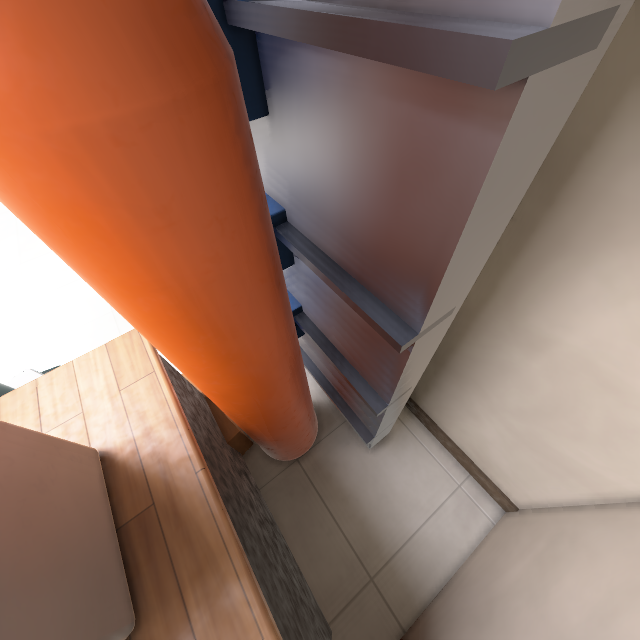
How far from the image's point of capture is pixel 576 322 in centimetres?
65.5

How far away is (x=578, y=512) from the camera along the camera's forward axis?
921 mm

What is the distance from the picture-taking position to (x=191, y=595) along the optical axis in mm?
594

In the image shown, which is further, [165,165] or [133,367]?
[133,367]

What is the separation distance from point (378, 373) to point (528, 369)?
17.39 inches

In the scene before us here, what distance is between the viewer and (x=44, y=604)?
43.4 cm

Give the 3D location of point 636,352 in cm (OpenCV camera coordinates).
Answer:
(66.8, 6.9, 58.8)

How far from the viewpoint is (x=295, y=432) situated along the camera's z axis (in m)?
1.212

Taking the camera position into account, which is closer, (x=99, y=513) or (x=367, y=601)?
(x=99, y=513)

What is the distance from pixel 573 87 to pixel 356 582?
1.696m

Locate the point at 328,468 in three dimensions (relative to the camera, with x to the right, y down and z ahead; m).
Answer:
(0.046, 0.799, 1.500)

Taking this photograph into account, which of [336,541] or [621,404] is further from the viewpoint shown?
[336,541]

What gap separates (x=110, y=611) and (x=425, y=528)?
128.3cm

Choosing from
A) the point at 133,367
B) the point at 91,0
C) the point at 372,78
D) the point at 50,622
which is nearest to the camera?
the point at 91,0

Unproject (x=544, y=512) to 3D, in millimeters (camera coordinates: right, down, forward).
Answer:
(870, 746, 1080)

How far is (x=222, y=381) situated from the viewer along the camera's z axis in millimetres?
676

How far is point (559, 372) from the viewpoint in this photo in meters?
0.756

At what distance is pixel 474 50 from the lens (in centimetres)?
22.9

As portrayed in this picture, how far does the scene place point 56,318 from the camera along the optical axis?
7.327ft

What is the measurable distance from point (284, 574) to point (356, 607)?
0.498 metres

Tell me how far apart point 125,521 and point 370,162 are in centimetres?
95.7

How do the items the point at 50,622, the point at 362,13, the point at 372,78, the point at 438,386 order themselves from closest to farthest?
the point at 362,13
the point at 372,78
the point at 50,622
the point at 438,386

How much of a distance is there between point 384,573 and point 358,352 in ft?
3.556
